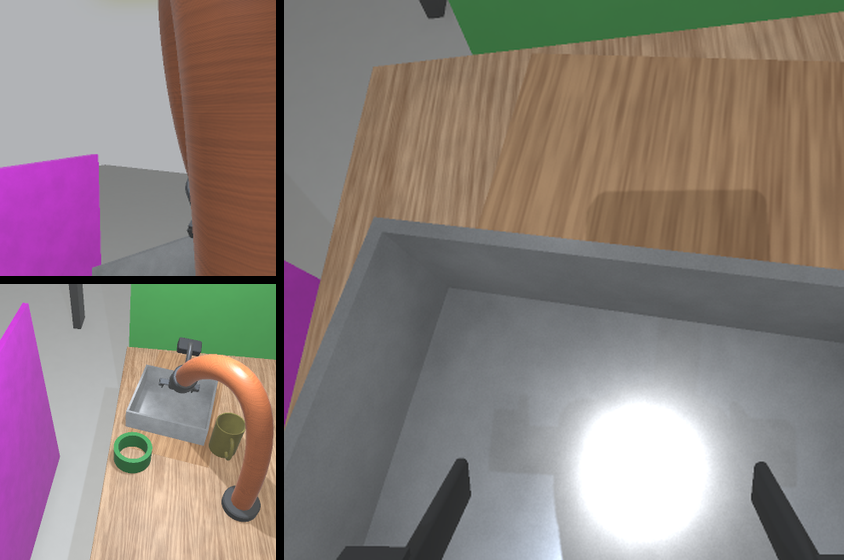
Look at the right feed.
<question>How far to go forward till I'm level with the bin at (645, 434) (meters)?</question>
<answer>0.060 m</answer>
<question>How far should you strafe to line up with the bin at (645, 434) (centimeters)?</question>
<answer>right 1.6 cm</answer>
